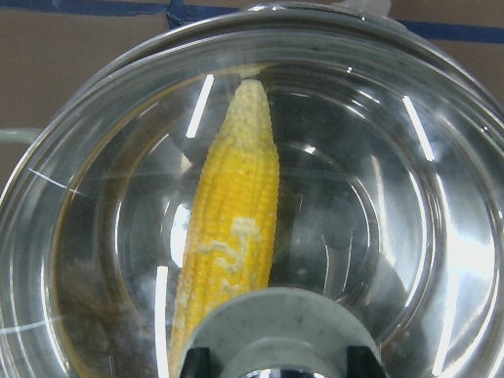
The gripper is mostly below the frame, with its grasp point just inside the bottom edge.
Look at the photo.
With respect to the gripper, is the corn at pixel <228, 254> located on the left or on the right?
left

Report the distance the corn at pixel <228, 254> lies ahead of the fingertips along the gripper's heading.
approx. 2.8 inches

